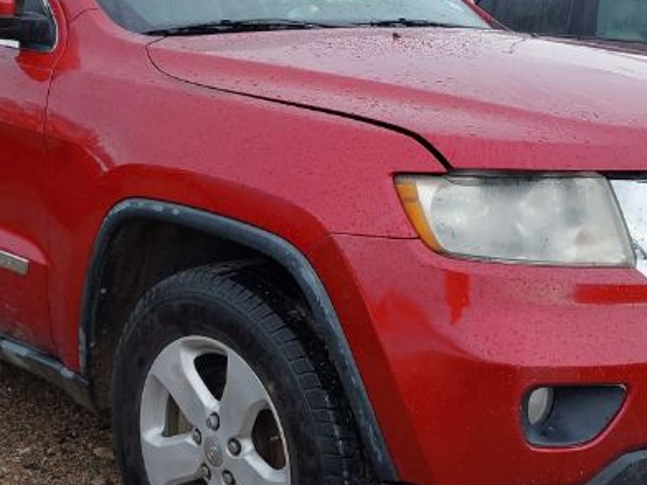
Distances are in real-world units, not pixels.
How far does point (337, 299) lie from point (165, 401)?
25.4 inches

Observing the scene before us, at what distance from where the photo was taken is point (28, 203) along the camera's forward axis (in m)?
2.89

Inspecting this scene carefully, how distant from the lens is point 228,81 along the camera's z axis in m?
2.44

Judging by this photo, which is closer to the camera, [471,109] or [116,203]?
[471,109]

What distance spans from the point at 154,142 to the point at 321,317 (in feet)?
2.07

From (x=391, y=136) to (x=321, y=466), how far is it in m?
0.66

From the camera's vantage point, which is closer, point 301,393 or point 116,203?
point 301,393

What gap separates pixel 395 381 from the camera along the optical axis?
206 centimetres

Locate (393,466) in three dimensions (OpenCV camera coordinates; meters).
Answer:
(0.13, 0.43, 2.12)

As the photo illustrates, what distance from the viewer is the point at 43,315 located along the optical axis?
115 inches

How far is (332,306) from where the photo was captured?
2.14 metres

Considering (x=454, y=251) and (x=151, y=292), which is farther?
(x=151, y=292)

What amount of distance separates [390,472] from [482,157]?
624 mm

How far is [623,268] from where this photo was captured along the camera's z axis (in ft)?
6.87

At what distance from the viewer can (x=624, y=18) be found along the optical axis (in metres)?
7.12

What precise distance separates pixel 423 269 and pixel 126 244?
923 millimetres

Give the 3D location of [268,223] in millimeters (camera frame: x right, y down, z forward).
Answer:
(-112, -38, 2236)

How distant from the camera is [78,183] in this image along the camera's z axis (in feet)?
8.85

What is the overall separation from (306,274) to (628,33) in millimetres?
5471

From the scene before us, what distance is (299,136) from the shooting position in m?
2.23

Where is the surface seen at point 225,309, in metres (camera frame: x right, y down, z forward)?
(-0.20, 0.14, 2.31)
